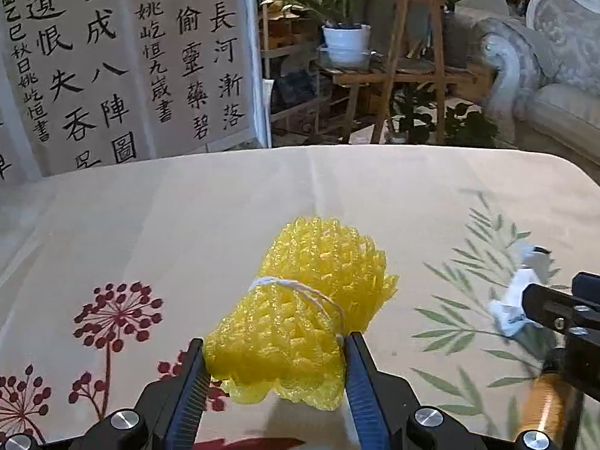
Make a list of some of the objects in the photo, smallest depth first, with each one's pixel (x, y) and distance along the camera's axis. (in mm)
1. white flower pot: [347, 48], 1009 mm
2. green potted plant: [413, 122], 1245 mm

